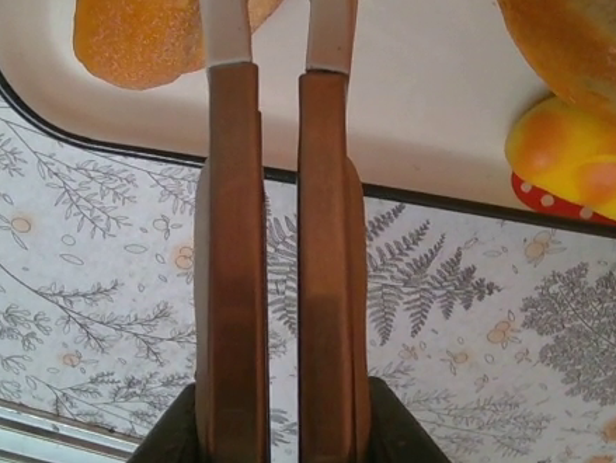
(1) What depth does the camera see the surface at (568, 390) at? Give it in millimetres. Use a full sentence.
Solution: The camera depth at the surface at (568, 390) is 353 mm.
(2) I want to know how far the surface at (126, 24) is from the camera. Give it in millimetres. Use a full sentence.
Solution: From the lens, the surface at (126, 24) is about 158 mm away.
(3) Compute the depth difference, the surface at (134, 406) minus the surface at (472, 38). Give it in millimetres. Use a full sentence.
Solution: The depth of the surface at (134, 406) minus the depth of the surface at (472, 38) comes out to 99 mm.
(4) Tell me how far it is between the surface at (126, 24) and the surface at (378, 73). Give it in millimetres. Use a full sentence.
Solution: The surface at (378, 73) lies at a distance from the surface at (126, 24) of about 105 mm.
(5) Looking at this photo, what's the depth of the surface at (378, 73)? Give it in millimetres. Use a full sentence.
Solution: The depth of the surface at (378, 73) is 223 mm.
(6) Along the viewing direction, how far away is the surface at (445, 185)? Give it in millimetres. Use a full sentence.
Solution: The camera sees the surface at (445, 185) at a depth of 249 mm.
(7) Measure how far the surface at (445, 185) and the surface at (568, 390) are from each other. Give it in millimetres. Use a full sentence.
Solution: The Euclidean distance from the surface at (445, 185) to the surface at (568, 390) measures 188 mm.
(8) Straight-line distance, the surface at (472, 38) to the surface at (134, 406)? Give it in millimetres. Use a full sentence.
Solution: The straight-line distance between the surface at (472, 38) and the surface at (134, 406) is 266 mm.
